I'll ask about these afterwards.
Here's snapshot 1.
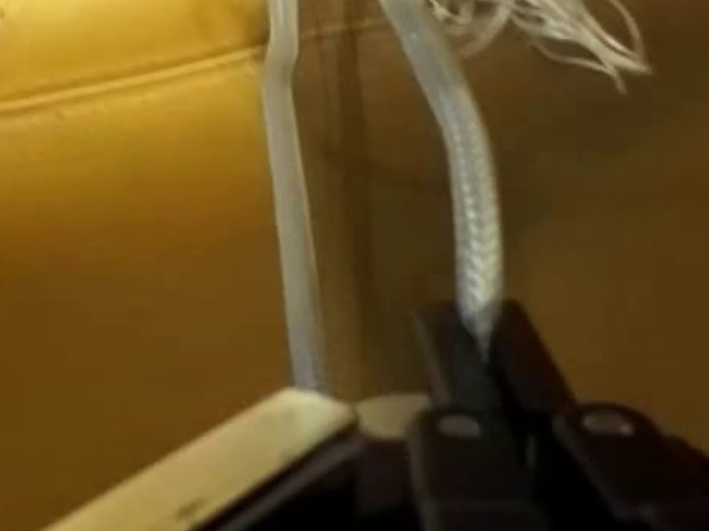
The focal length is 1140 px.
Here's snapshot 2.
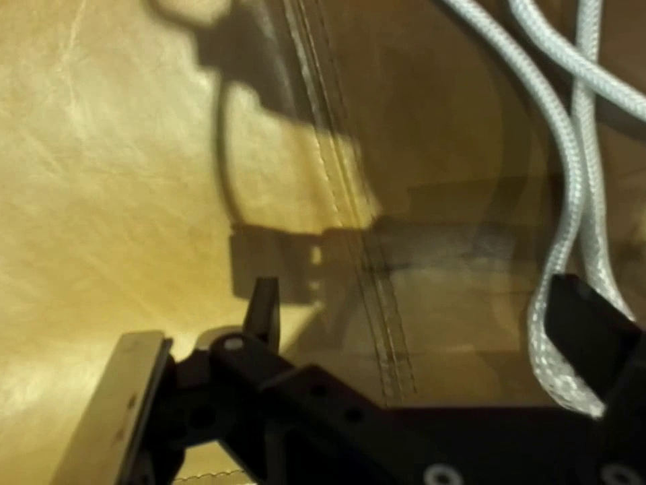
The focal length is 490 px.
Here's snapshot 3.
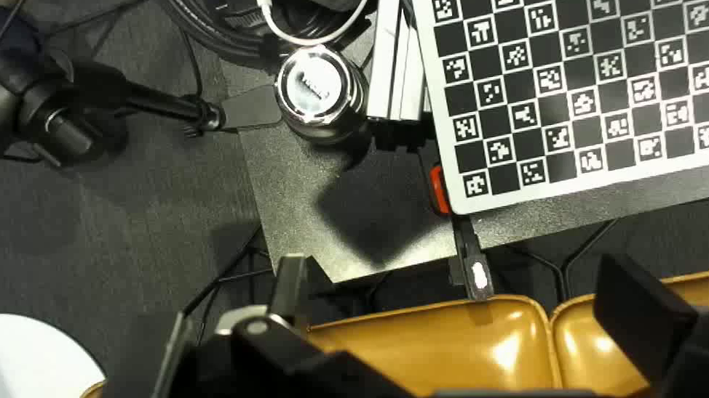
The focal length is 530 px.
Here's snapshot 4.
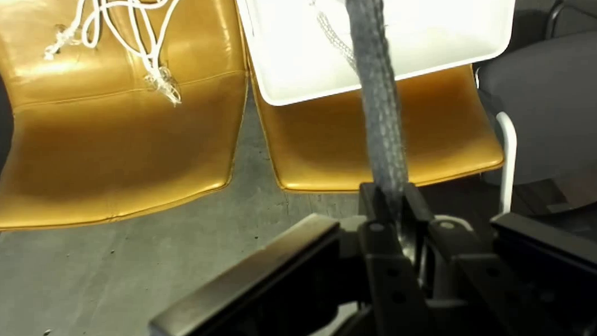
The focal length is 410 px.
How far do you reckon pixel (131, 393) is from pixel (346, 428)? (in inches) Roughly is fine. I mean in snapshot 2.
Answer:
2 inches
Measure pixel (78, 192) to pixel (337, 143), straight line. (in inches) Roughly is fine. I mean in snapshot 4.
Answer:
15 inches
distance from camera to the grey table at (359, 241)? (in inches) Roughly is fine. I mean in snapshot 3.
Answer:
19 inches
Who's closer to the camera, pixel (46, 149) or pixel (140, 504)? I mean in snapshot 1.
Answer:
pixel (140, 504)
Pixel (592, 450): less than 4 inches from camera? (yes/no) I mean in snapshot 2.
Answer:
yes
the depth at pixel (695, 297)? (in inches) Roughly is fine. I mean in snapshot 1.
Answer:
11 inches
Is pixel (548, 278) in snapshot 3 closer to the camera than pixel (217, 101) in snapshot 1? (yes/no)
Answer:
no
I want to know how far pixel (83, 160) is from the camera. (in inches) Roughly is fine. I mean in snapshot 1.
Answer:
15 inches
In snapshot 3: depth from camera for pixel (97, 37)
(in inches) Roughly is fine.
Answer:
54 inches
